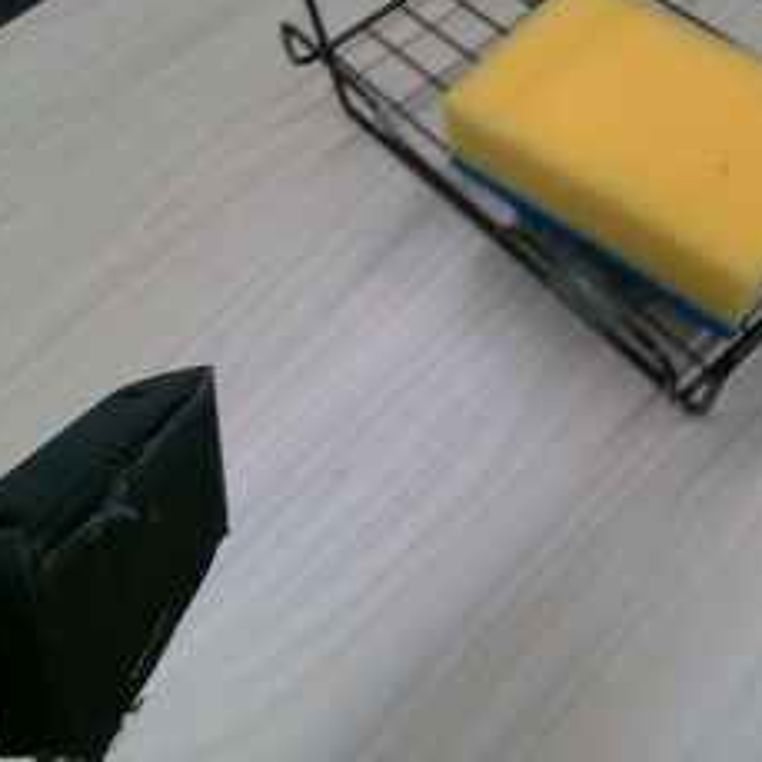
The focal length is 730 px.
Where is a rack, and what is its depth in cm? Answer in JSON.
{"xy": [394, 58], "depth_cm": 32.2}
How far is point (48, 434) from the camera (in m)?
0.255
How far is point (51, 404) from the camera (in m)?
0.261
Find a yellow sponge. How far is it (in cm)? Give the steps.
Position in the image: (643, 134)
Edges: (589, 240), (711, 37)
Size in pixels = √((711 - 589)² + (240 - 37)²) = 237 px
Actual size ≈ 7.6 cm
Distance = focal length · actual size / size in pixels = 730 · 7.6 / 237 = 23.4 cm
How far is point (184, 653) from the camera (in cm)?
21.9
